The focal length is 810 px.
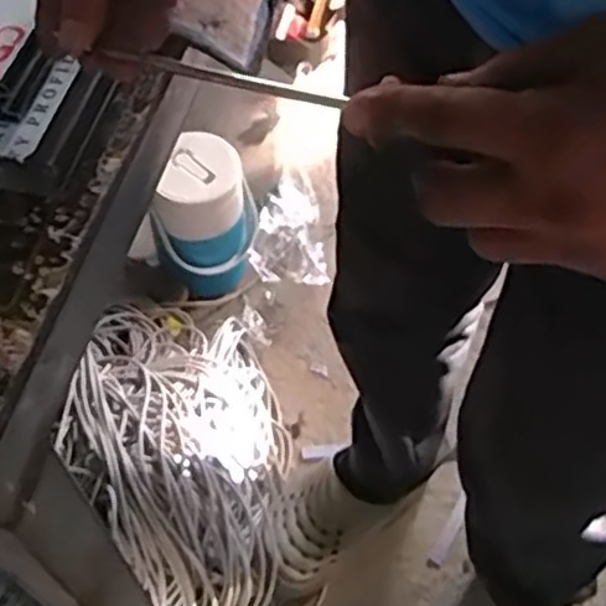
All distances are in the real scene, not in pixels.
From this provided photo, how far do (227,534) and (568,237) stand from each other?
76.3 cm

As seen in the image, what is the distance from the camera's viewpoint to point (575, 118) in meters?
0.272

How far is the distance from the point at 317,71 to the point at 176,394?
2.672 feet

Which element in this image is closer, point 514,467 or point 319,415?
point 514,467

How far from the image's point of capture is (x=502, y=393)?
0.608 meters

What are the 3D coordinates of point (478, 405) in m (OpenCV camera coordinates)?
(0.140, 0.082, 0.668)

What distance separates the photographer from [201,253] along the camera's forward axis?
3.853 feet

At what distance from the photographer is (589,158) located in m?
0.271

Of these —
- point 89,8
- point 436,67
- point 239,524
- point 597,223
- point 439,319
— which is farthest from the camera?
point 239,524

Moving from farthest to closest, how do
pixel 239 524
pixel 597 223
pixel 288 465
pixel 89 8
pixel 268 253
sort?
pixel 268 253 → pixel 288 465 → pixel 239 524 → pixel 89 8 → pixel 597 223

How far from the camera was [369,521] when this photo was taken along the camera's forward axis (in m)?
1.039

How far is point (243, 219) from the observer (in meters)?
1.166

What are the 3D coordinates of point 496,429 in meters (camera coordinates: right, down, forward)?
(0.141, 0.092, 0.613)

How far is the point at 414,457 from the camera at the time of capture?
941mm

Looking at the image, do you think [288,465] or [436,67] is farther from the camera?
[288,465]

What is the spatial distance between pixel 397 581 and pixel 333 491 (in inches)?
5.47

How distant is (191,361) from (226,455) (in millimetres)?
135

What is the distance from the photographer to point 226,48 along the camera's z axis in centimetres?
50.5

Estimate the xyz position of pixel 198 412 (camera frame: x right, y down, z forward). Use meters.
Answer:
(-0.134, 0.140, 1.037)

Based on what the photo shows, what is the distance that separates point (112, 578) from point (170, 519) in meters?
0.339

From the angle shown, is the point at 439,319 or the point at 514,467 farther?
the point at 439,319

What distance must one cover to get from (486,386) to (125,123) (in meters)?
0.355

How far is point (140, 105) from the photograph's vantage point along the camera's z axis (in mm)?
457
